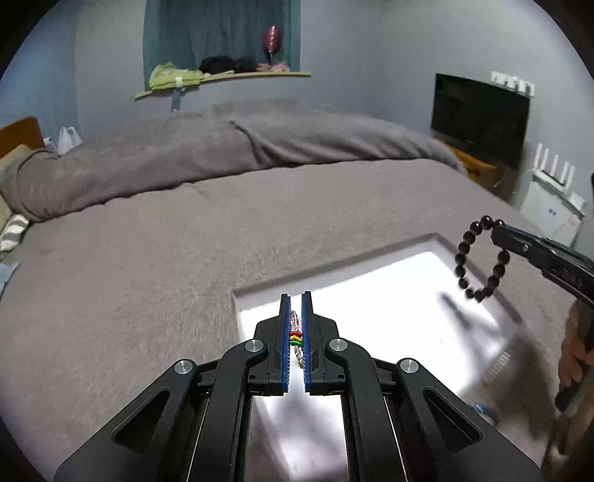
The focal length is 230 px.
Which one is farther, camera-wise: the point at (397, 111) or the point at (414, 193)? The point at (397, 111).
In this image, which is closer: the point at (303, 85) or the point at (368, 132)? The point at (368, 132).
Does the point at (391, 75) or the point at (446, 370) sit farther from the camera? The point at (391, 75).
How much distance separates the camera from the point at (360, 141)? Around 60.3 centimetres.
